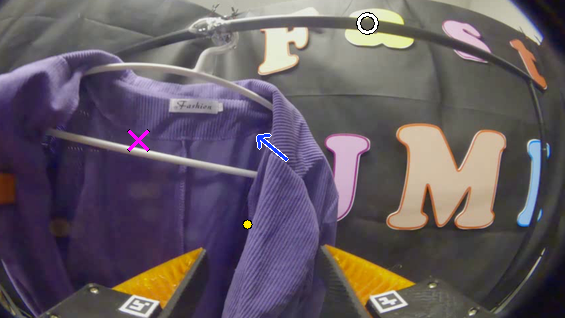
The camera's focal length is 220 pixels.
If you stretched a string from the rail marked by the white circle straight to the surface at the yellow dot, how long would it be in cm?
27.5

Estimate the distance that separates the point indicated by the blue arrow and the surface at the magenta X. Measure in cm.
11.8

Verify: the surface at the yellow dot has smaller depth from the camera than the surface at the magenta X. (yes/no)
No.

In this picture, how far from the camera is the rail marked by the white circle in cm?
16.7

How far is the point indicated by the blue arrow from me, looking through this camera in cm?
21.8

